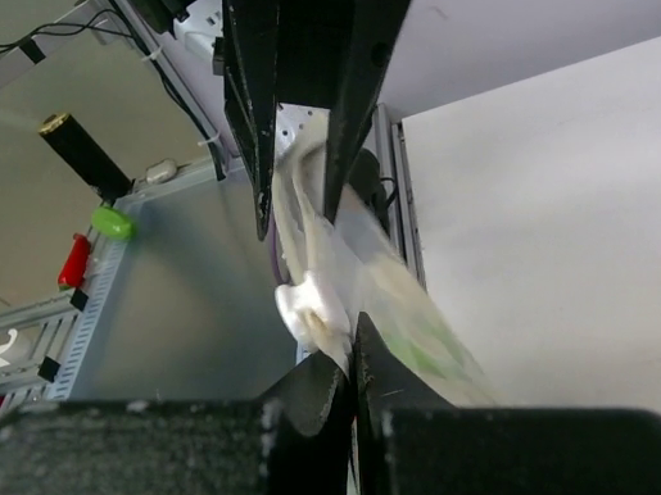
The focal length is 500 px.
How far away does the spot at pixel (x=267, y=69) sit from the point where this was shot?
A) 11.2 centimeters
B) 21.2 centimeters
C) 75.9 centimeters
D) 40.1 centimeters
B
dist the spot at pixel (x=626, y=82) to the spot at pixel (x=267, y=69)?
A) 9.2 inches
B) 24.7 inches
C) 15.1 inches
B
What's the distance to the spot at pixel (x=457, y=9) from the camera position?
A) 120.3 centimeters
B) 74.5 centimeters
B
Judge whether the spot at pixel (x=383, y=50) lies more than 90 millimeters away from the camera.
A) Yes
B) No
A
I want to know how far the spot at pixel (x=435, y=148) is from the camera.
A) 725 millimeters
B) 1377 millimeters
A
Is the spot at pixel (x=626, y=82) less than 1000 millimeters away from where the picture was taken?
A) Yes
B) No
A
